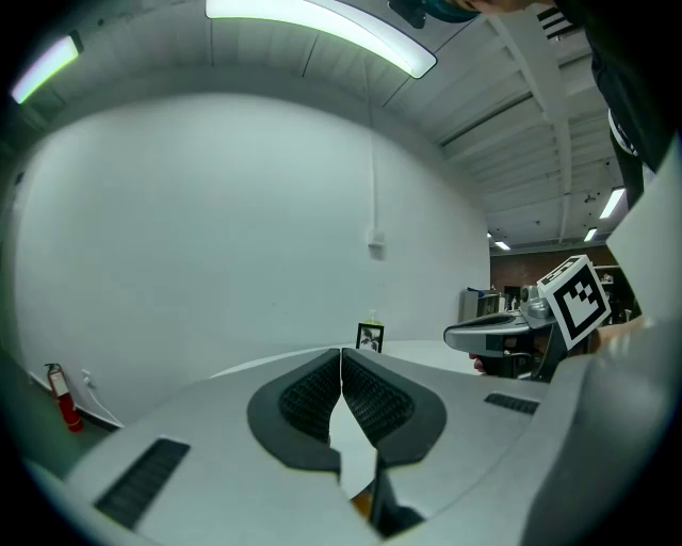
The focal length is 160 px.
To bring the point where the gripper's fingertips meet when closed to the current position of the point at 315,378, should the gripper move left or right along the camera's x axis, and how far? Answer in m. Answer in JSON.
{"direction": "left", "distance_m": 0.020}

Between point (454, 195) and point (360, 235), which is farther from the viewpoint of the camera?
point (454, 195)

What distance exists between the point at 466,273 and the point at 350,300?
4.289 feet

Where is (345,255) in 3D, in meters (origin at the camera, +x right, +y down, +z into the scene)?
(0.041, -0.069, 0.850)

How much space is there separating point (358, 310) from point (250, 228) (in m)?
0.68

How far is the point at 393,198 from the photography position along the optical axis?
3.297 feet

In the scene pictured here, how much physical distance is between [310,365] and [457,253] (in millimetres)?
1665

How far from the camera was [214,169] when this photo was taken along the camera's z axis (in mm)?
592

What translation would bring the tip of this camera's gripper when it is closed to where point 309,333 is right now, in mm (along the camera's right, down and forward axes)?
(-148, 266, 645)

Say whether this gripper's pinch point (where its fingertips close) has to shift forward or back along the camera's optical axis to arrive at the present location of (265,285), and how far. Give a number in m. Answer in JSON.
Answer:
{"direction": "forward", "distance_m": 0.578}

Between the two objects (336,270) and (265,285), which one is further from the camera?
(336,270)

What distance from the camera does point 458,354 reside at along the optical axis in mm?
645

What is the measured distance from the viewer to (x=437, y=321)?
3.751 ft

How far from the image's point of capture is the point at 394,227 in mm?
994

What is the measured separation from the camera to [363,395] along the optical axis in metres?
0.08

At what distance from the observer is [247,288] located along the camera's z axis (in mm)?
655

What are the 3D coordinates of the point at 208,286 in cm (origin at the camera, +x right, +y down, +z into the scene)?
(-55.8, 7.8, 58.5)

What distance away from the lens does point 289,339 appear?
0.71 meters

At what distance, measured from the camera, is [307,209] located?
776 millimetres

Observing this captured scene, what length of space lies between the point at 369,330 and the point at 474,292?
3.804 ft

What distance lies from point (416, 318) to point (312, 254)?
2.735 ft

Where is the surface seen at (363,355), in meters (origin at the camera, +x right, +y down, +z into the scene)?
(0.017, 0.057, 0.097)

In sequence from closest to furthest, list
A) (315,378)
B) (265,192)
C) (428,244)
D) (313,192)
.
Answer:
(315,378) → (265,192) → (313,192) → (428,244)

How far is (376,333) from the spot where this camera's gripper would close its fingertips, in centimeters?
63.1

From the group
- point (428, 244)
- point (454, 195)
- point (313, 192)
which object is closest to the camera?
point (313, 192)

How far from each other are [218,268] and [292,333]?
0.45 meters
